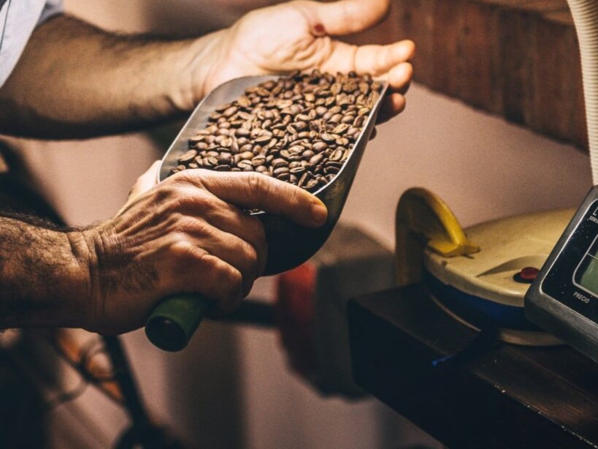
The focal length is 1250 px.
> Grasp planning: width of the metal scoop?
approximately 13.0 centimeters
> Please report the distance between the lens and the metal scoop.
approximately 91.7 centimeters
> What is the maximum extent of the pile of coffee beans?
approximately 18.0 centimeters
